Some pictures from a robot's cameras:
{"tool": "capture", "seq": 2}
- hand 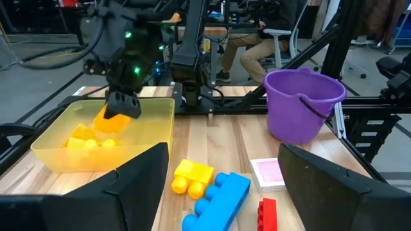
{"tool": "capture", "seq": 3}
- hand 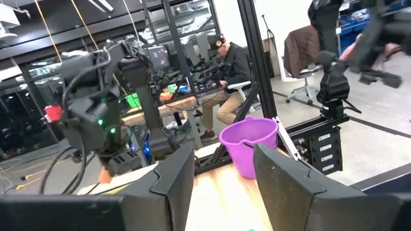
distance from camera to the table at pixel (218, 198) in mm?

559

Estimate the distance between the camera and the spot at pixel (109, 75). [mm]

396

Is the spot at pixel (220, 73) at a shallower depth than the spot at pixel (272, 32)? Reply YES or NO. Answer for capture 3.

YES

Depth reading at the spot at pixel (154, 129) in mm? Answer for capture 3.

645

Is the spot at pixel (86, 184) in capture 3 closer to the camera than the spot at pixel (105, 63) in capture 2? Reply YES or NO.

NO

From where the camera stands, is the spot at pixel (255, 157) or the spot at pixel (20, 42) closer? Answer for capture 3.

spot at pixel (255, 157)

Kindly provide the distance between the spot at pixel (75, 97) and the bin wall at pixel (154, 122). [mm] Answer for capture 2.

277

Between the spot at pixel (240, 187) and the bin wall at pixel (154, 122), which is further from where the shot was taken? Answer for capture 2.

bin wall at pixel (154, 122)

